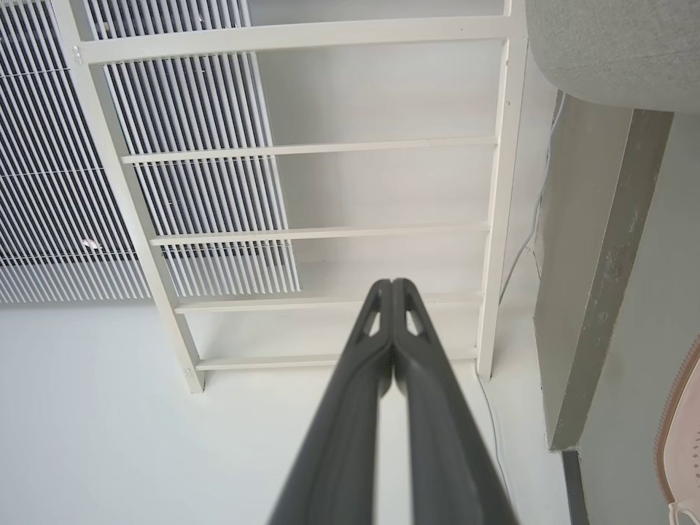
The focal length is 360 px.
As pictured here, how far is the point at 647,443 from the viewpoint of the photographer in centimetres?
61.6

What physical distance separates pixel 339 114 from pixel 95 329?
1.003 meters

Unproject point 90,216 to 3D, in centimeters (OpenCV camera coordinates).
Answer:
(-72.3, -12.8, 104.6)

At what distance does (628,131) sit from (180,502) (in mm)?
1323

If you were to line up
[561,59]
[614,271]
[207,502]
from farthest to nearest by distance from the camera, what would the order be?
[207,502] → [614,271] → [561,59]

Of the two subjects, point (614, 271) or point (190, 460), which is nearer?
point (614, 271)

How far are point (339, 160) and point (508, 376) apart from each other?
2.527 ft

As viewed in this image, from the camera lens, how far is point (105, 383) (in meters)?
1.112

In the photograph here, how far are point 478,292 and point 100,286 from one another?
3.767 feet

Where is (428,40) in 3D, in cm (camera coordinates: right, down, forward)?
(14.6, -41.0, 63.7)

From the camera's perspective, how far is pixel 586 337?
0.729 m

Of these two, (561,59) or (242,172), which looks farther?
(242,172)

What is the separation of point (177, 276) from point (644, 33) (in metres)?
1.010

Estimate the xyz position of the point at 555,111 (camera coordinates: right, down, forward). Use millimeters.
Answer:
(510, -374, 829)

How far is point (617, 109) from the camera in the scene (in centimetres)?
56.5

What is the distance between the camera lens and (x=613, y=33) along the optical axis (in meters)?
0.226

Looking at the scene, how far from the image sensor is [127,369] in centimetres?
111.8

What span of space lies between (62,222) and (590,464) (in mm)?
1565

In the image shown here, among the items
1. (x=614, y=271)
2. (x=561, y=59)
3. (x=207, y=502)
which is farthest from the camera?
(x=207, y=502)

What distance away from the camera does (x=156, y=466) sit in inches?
39.92

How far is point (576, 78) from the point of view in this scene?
318mm

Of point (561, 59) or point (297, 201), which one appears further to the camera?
point (297, 201)

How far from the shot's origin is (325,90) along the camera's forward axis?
3.009 ft
